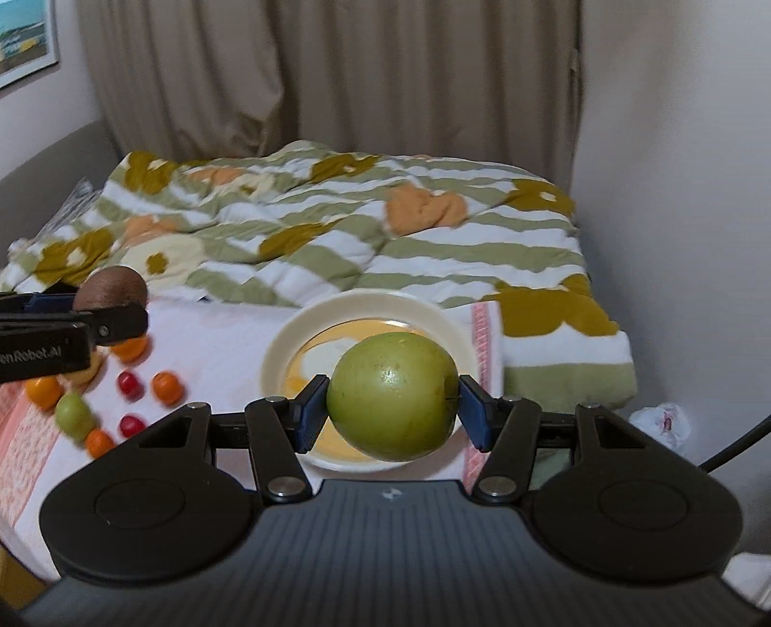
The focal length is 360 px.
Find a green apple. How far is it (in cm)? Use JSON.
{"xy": [392, 395], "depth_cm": 11.3}
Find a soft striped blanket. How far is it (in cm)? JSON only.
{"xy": [290, 227], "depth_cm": 91.3}
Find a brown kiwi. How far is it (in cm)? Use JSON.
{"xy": [116, 286], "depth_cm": 16.1}
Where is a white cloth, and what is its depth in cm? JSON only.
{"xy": [215, 345], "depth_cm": 37.7}
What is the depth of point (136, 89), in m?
1.142
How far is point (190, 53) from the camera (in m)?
1.031
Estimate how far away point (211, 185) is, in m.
1.062
